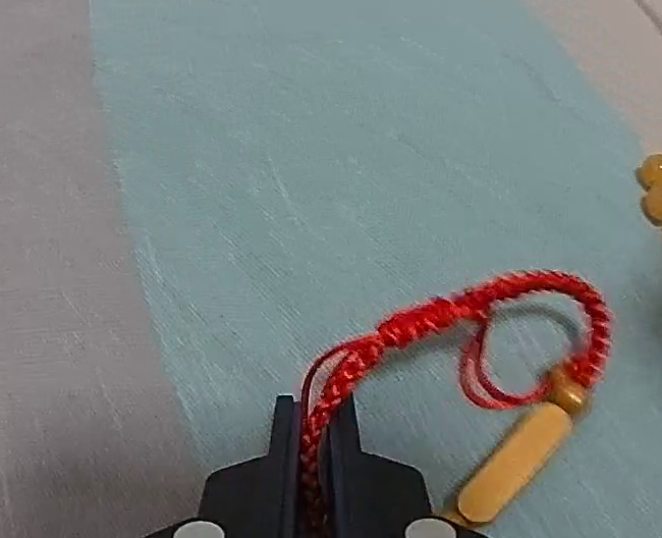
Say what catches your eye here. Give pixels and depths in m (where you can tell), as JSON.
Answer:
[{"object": "red braided cord bracelet", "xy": [480, 300]}, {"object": "striped bed sheet", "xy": [216, 59], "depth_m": 0.174}]

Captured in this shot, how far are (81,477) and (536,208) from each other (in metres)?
0.123

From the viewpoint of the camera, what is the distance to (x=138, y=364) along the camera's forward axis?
0.126 metres

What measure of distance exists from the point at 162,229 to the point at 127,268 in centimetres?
1.3

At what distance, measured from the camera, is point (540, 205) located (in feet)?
0.501

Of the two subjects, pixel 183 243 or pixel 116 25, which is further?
pixel 116 25

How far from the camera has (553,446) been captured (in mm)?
119

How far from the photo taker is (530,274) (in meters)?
0.140

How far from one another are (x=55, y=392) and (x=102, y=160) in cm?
6.3

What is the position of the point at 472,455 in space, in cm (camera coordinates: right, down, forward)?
(2.8, 3.7, 11.9)

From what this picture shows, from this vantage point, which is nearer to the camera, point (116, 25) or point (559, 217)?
point (559, 217)

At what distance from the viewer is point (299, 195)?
0.495 feet

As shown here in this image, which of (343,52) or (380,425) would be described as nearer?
(380,425)

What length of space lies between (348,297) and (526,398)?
4.4cm

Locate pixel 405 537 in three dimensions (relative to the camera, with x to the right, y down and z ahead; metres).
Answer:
(0.010, 0.036, 0.078)

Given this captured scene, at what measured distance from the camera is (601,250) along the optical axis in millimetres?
147

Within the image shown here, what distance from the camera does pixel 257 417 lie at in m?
0.122

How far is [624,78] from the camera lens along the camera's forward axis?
18.2 cm
